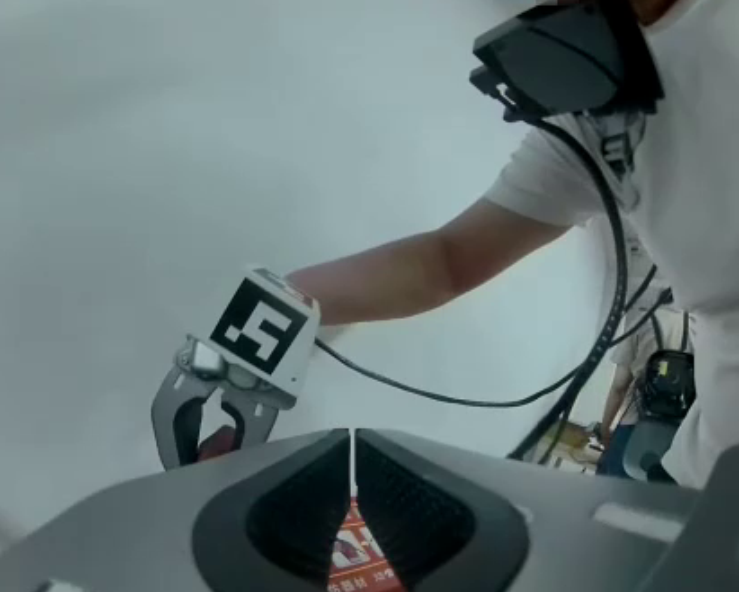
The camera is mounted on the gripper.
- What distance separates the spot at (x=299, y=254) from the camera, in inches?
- Maybe 13.9 in.
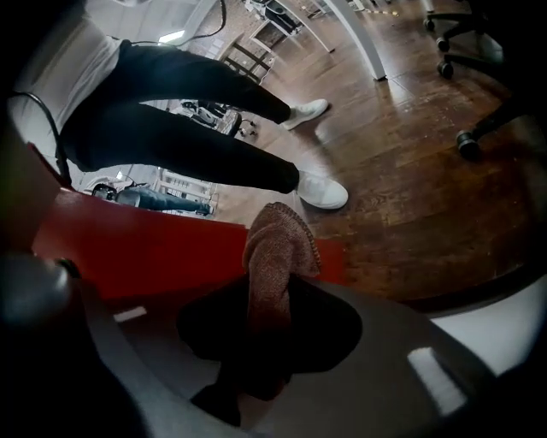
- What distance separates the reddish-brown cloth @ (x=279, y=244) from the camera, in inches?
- Maybe 3.9 in.
